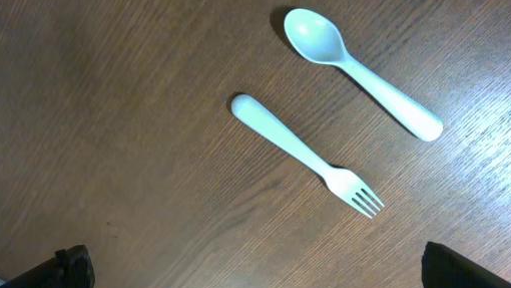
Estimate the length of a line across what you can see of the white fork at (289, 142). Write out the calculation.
Real size ≈ 16.9 cm
Opposite edges: (232, 100), (379, 209)
Size in pixels = √((379 - 232)² + (209 - 100)²) = 183 px
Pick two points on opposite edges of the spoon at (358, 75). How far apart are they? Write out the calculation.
Real size ≈ 15.9 cm
Opposite edges: (288, 13), (430, 140)
Size in pixels = √((430 - 288)² + (140 - 13)²) = 191 px
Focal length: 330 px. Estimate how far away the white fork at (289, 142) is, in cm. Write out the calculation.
Depth = focal length × real size / size in pixels = 330 × 16.9 / 183 = 30.5 cm
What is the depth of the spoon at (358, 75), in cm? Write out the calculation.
Depth = focal length × real size / size in pixels = 330 × 15.9 / 191 = 27.5 cm
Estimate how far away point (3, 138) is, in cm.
32.3
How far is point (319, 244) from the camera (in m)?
0.319
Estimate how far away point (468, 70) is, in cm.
26.3
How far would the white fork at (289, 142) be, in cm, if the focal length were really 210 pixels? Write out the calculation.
Depth = focal length × real size / size in pixels = 210 × 16.9 / 183 = 19.4 cm
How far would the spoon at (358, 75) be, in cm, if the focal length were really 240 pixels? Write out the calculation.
Depth = focal length × real size / size in pixels = 240 × 15.9 / 191 = 20.0 cm
